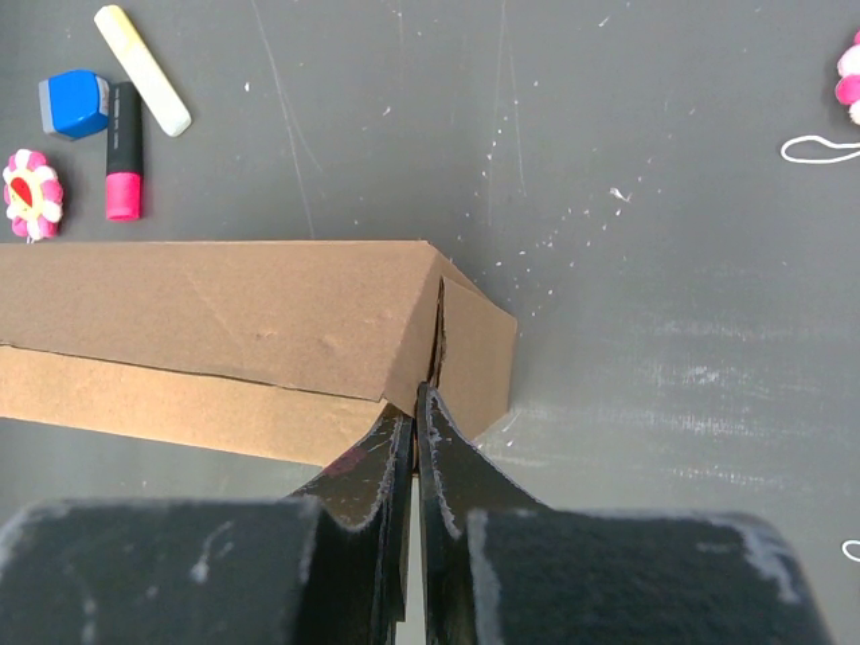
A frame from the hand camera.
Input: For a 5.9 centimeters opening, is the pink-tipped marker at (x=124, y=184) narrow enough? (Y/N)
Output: Y
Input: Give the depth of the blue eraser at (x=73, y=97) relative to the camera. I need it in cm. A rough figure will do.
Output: 40 centimeters
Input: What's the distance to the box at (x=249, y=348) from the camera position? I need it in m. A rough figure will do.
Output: 0.16 meters
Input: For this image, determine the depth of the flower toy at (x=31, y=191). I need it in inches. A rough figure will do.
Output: 16 inches
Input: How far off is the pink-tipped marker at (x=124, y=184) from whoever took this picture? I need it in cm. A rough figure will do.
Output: 39 centimeters
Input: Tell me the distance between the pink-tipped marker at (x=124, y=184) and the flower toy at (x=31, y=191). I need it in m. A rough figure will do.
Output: 0.08 meters
